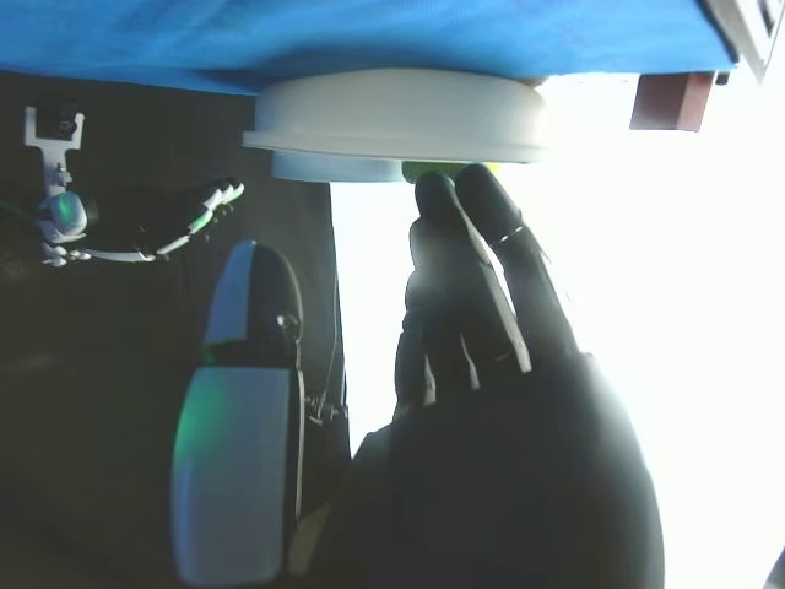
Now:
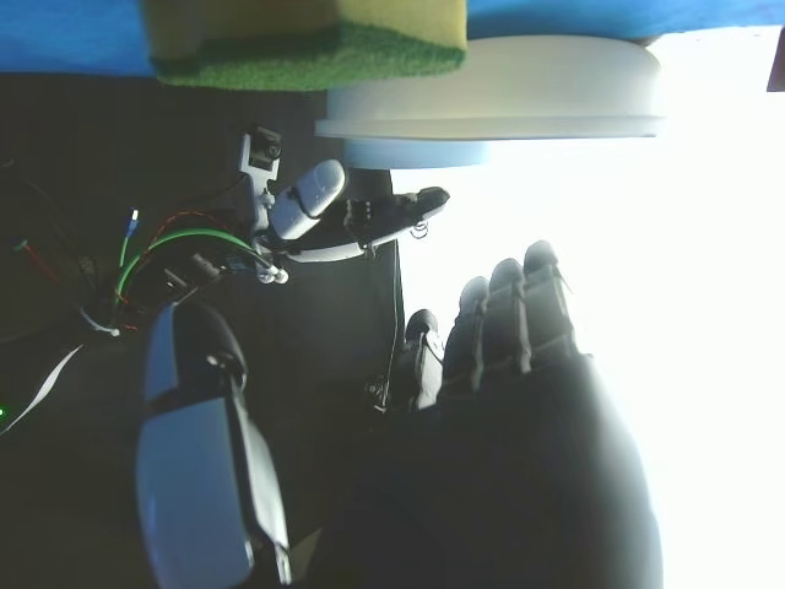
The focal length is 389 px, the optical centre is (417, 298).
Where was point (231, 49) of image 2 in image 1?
moved
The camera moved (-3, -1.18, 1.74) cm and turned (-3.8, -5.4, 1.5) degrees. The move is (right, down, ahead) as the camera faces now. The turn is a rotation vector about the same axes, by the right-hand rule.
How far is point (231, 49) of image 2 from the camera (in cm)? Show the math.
Match in image 1: it moved, so can't triangulate
Depth by eye ≈ 10.8 cm
